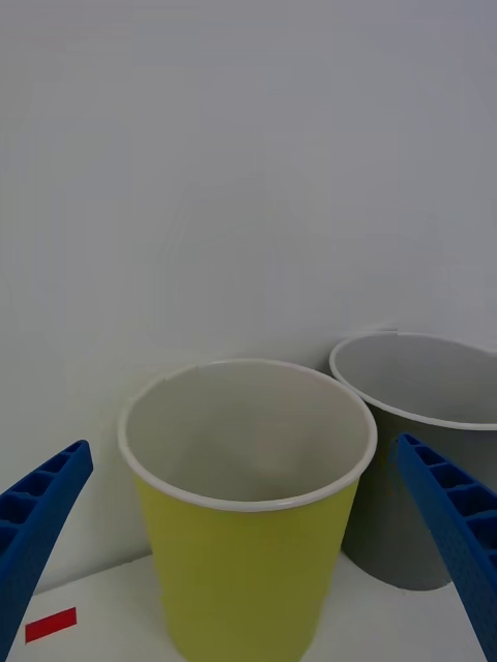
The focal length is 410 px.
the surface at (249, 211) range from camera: 38.7 cm
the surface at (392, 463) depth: 38.0 cm
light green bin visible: Yes
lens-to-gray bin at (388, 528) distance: 41.9 cm
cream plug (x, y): Can't see any cream plug
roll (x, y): No roll in this image
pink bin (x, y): Pink bin not visible
